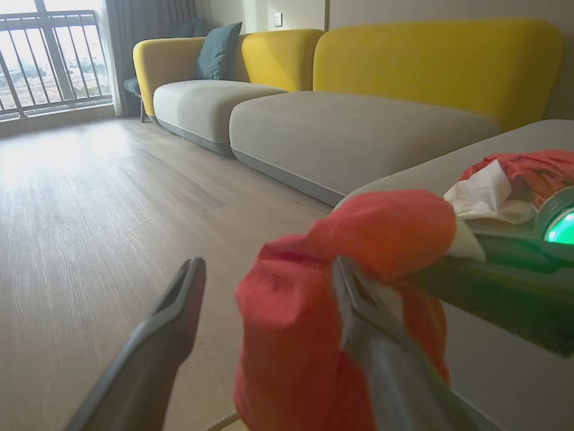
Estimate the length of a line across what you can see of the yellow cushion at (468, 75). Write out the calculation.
Actual size ≈ 110.5 cm
Opposite edges: (313, 75), (556, 75)
Apparent size = 556 − 313 = 243 px
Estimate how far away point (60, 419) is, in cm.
60.0
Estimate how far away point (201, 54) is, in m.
2.484
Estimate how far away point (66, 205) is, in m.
1.438
